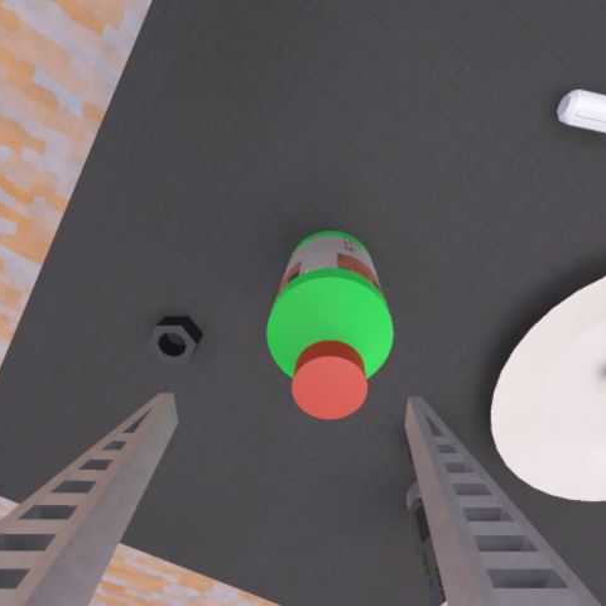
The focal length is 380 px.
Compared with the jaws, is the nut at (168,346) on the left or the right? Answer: Left
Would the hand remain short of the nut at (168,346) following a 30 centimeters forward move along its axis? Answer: No
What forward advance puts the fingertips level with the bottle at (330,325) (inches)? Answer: Roughly 2.3 inches
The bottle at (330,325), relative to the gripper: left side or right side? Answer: Right
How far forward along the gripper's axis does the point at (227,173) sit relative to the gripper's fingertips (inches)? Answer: Roughly 7.1 inches
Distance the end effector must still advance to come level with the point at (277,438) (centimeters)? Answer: Roughly 18.1 centimeters
